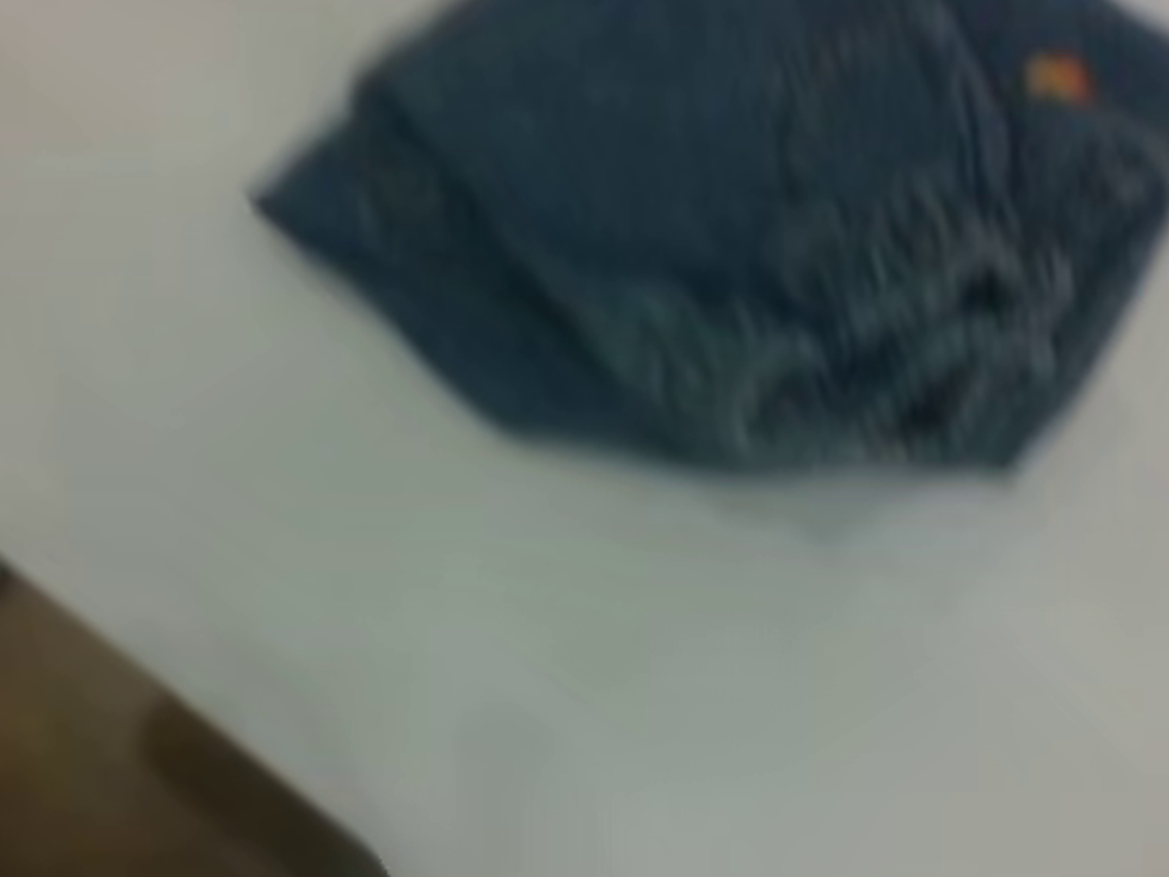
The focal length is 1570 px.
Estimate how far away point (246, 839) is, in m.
0.495
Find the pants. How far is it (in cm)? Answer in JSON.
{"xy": [767, 225], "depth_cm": 50.5}
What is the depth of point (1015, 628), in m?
0.500
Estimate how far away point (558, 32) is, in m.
0.553
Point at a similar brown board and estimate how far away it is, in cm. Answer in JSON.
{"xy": [176, 847], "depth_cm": 49.7}
